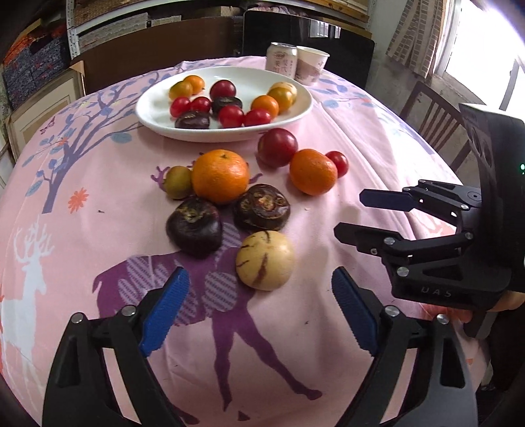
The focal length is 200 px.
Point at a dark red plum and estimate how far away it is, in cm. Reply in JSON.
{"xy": [277, 147], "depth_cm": 17.6}
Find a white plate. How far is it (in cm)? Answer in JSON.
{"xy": [157, 113], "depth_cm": 23.5}
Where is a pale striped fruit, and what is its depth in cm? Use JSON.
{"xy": [264, 259], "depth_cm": 11.7}
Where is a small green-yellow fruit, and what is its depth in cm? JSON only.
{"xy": [177, 182], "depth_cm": 15.4}
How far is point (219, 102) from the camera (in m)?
0.219
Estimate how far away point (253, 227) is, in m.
0.149
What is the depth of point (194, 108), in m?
0.219
